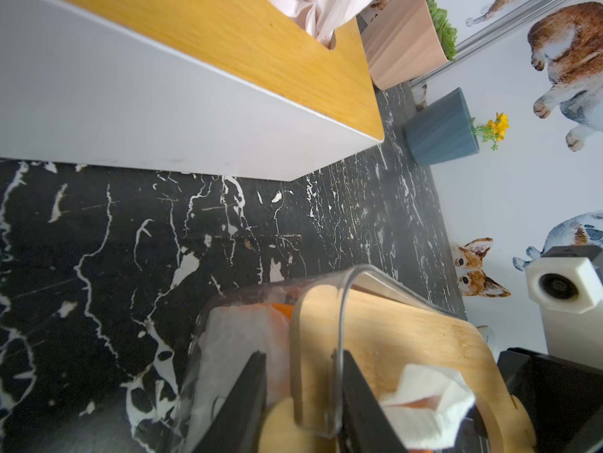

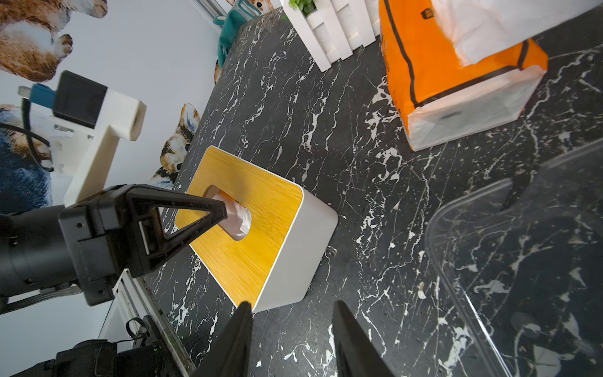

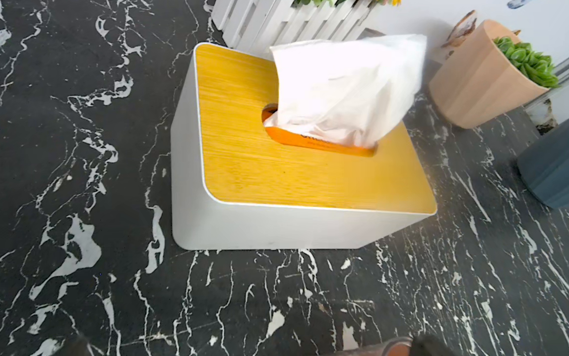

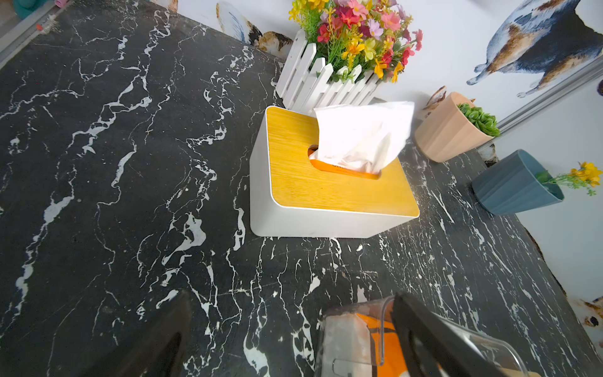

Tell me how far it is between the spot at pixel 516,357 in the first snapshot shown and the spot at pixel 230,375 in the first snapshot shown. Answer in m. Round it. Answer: 0.25
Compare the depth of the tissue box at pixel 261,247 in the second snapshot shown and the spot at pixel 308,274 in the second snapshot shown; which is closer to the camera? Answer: tissue box at pixel 261,247 in the second snapshot shown
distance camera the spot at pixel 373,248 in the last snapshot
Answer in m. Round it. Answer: 0.34
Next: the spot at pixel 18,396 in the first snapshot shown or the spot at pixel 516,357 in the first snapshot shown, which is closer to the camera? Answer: spot at pixel 18,396 in the first snapshot shown
